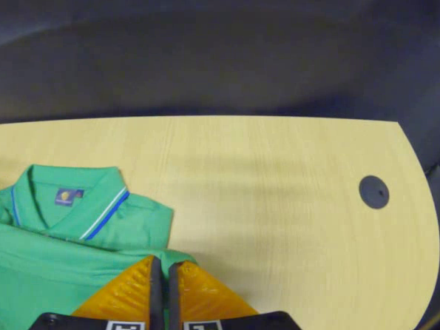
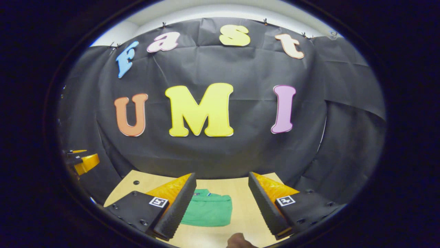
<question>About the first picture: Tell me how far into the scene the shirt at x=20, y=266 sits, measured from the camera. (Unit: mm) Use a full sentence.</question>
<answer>Seen from the camera, the shirt at x=20, y=266 lies at a depth of 170 mm.</answer>
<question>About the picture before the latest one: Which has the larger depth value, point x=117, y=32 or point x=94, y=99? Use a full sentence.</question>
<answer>Comparing point x=94, y=99 and point x=117, y=32, the more distant object is point x=94, y=99.</answer>
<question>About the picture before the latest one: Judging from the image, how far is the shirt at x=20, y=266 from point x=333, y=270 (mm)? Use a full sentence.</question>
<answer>Measured point to point, the shirt at x=20, y=266 and point x=333, y=270 are 347 mm apart.</answer>
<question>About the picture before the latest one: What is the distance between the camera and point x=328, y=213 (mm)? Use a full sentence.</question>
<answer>The camera sees point x=328, y=213 at a depth of 266 mm.</answer>
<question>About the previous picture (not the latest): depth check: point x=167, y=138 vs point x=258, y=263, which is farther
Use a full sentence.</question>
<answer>Of point x=167, y=138 and point x=258, y=263, the more remote from the camera is point x=167, y=138.</answer>
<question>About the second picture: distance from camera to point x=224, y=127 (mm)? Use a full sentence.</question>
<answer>The distance between the lens and point x=224, y=127 is 573 mm.</answer>
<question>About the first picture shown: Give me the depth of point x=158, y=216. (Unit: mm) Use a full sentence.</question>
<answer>Along the camera's viewing axis, point x=158, y=216 is 251 mm out.</answer>
